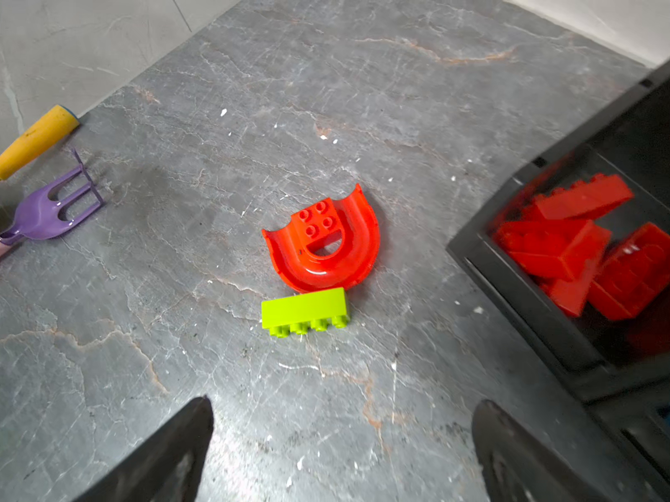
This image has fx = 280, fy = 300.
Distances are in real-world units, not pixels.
Measure the point at column 413, row 187 to the point at column 164, row 295, straight line. Reply in plain English.
Somewhere around 249mm.

The point at column 483, row 363 and the point at column 286, row 286: which is further from the camera? Reply in plain English.
My answer is the point at column 286, row 286.

How far does the point at column 619, row 236 lie from the point of view of this shot? Reply in plain English.
Roughly 215mm from the viewpoint.

Judging from the image, how far is the point at column 483, row 363 from the point at column 619, row 236? Reply in plain English.
My estimate is 146mm.

What is the range offset of the point at column 413, row 187 behind the point at column 153, row 447? Reply in plain English.
By about 191mm.

Work out whether the point at column 102, row 144 or the point at column 164, row 295 is the more distant one. Reply in plain English.
The point at column 102, row 144 is further away.

